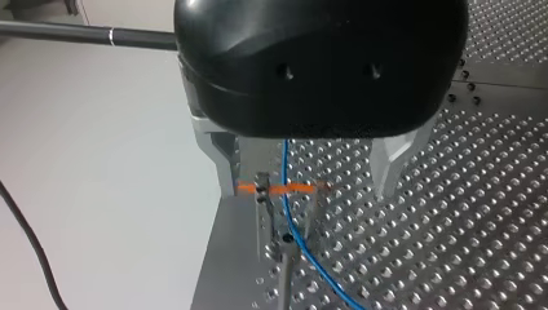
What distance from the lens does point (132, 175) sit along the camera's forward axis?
121.6 cm

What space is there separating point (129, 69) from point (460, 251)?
5.332 feet

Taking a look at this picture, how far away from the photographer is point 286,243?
20.2cm

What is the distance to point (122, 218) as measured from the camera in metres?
1.092

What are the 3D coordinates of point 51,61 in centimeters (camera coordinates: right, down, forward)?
(-99.8, -46.5, 173.0)

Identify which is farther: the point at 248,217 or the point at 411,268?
the point at 248,217

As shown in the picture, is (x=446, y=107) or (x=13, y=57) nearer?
(x=446, y=107)

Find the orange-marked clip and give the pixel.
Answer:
(259, 190)

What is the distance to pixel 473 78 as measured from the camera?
53.4cm

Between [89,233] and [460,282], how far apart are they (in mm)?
988

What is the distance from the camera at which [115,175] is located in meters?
1.216

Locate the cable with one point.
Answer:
(284, 187)

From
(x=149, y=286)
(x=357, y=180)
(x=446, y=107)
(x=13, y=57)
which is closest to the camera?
(x=357, y=180)

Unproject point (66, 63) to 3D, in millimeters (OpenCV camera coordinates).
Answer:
(-923, -450, 1718)

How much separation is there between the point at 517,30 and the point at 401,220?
467mm

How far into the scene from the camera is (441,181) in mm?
399

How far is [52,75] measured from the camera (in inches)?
64.95

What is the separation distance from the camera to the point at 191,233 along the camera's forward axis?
1058 millimetres

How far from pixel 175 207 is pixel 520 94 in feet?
2.905
